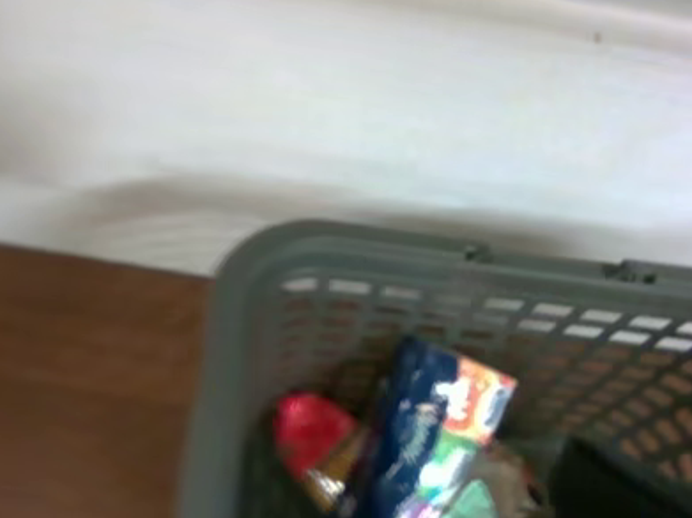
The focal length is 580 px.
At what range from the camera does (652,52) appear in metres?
0.398

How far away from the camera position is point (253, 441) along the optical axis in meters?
0.514

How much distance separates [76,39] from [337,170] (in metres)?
0.228

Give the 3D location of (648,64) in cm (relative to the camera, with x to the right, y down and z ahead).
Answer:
(19.7, -12.8, 40.5)

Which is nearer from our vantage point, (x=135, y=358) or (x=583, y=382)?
(x=583, y=382)

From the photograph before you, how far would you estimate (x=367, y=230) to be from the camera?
0.387 metres

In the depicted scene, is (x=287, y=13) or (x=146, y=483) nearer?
(x=287, y=13)

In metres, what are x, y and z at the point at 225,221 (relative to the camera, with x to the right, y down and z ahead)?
(-0.121, -0.037, 0.566)

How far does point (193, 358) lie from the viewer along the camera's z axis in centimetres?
59.1

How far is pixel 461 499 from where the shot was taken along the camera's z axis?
417 mm

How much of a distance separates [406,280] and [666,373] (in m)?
0.252

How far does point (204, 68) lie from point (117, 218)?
0.738 feet

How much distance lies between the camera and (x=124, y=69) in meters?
0.419

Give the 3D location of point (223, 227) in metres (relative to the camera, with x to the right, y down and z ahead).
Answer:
(-0.124, -0.032, 0.572)

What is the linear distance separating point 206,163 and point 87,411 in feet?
0.886

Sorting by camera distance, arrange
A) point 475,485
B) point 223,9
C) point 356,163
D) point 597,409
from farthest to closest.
point 597,409
point 356,163
point 475,485
point 223,9

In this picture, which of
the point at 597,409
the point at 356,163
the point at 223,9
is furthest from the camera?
the point at 597,409

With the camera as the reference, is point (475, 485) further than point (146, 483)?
No

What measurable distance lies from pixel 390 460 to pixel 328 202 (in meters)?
0.233

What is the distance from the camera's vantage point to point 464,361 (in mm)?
439

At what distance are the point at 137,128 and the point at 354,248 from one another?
226mm

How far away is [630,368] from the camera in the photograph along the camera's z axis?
49.7cm

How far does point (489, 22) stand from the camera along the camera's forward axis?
1.252ft
